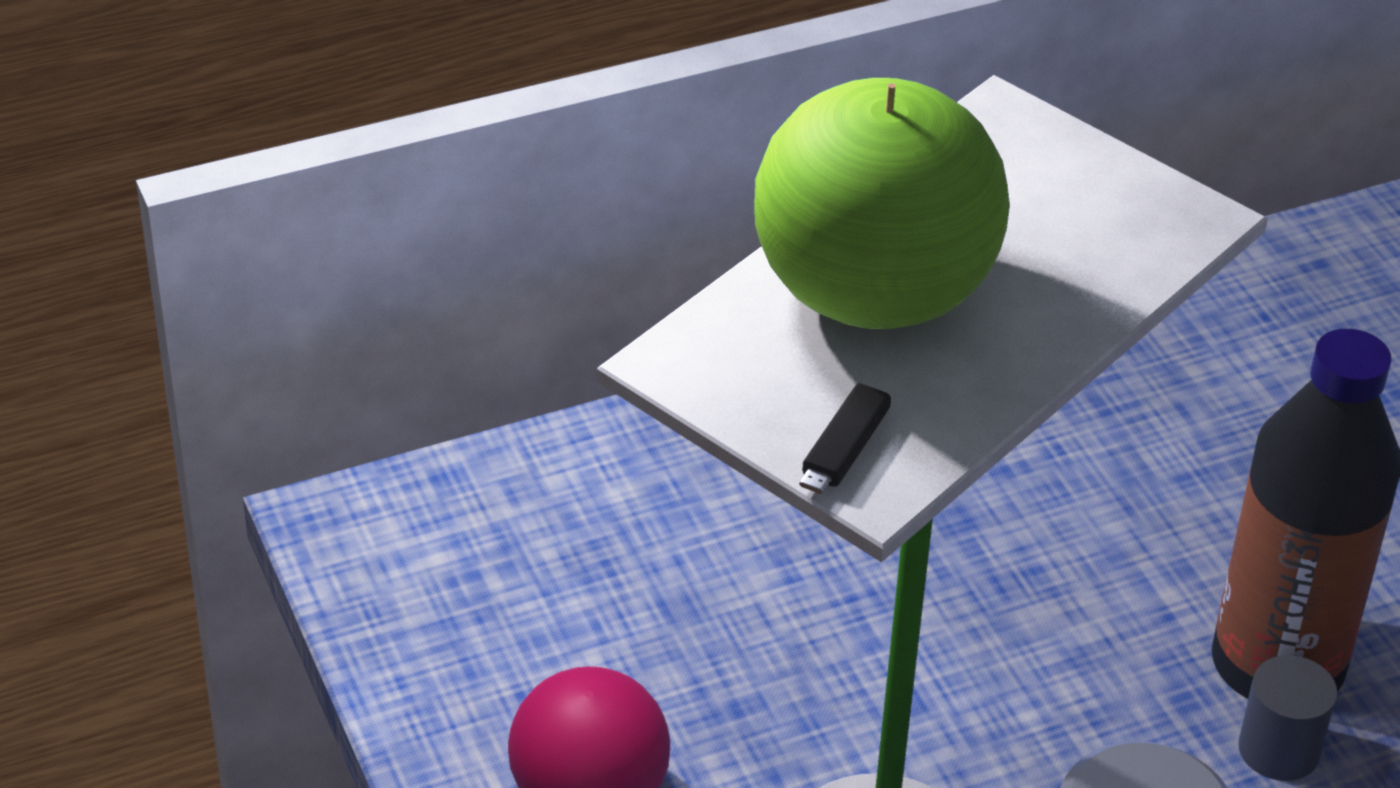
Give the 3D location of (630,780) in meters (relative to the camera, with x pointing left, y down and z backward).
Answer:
(0.028, 0.155, -1.172)

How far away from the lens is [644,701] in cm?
118.5

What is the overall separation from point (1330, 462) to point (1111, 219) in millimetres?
214

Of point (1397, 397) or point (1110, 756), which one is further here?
point (1397, 397)

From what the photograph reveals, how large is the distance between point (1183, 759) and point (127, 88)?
1.78 metres

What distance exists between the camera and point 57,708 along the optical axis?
6.999 feet

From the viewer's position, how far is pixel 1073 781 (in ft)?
3.54

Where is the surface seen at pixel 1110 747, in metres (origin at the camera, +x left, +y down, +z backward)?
(-0.153, 0.132, -1.091)

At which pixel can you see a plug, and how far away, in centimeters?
(844, 438), 92.0 centimeters

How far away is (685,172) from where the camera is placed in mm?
1439

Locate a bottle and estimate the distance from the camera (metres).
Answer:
[1312, 518], 1.186 metres

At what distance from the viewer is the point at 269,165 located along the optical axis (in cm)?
134.1

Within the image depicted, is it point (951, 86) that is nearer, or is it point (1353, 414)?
point (1353, 414)

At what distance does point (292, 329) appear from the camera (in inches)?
55.19

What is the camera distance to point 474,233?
1.41 metres

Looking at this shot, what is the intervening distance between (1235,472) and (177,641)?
3.431 ft

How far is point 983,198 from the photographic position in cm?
92.8

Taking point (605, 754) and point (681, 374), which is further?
point (605, 754)

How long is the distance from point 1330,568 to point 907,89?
369 millimetres
